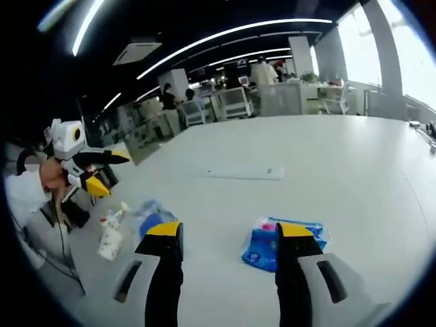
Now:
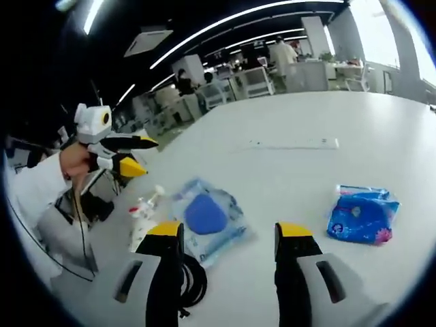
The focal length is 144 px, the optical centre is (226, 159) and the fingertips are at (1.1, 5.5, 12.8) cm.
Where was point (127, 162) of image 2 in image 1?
[92, 182]
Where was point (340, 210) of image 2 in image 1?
[258, 241]
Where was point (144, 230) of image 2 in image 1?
[110, 238]
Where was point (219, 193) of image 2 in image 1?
[166, 214]
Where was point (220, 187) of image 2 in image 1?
[168, 209]
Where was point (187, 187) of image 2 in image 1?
[144, 206]
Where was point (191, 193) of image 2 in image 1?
[147, 211]
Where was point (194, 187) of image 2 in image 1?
[150, 207]
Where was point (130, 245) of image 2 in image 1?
[98, 247]
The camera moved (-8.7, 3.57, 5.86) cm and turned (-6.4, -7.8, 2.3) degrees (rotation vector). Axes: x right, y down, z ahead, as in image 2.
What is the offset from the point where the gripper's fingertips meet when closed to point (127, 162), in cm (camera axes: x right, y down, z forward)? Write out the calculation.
Match in image 1: (92, 182)
Lens distortion: too large to triangulate
Depth by eye ≈ 18.8 cm
Right of the camera ≈ -15.6 cm
Down from the camera ≈ 0.5 cm
From the fingertips = (right, down, depth) - fingertips = (-15.6, 0.5, 18.8) - (1.1, 5.5, 12.8) = (-16.7, -5.0, 6.0) cm
Would closing now pinch that exact spot? no
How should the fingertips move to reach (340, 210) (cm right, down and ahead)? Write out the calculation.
Match in image 1: (258, 241)
Lens distortion: too large to triangulate
Depth by eye ≈ 16.1 cm
Right of the camera ≈ 17.8 cm
Down from the camera ≈ 8.1 cm
From the fingertips = (right, down, depth) - fingertips = (17.8, 8.1, 16.1) - (1.1, 5.5, 12.8) = (16.7, 2.6, 3.3) cm
Would closing now pinch that exact spot? no
